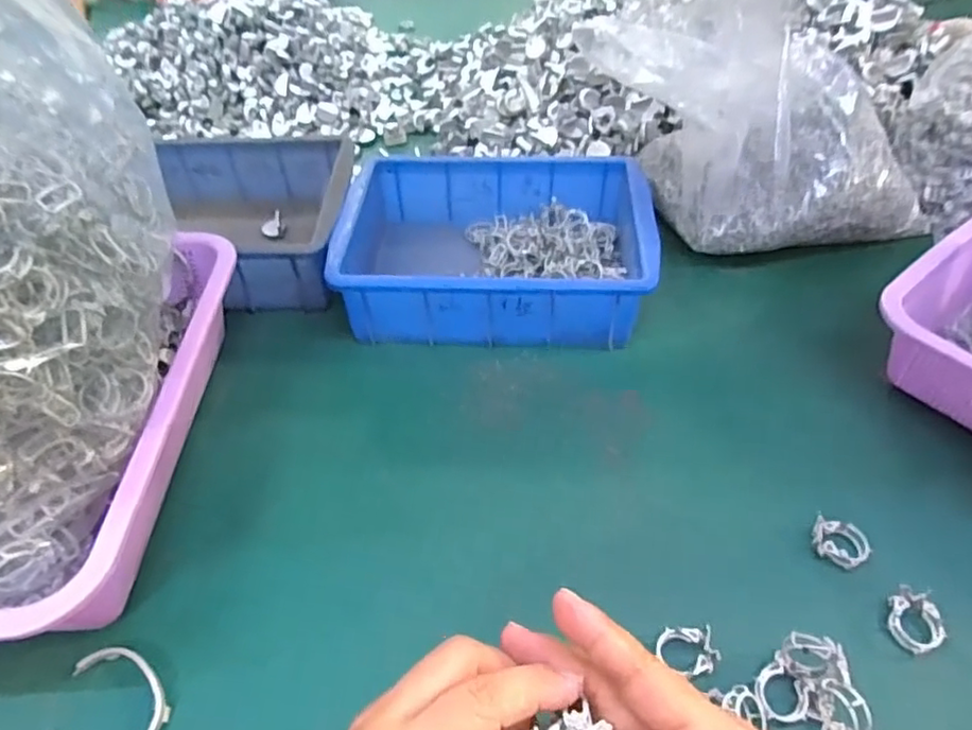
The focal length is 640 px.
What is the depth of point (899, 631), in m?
0.340
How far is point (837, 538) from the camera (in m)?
0.372
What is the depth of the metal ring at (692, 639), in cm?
33.7
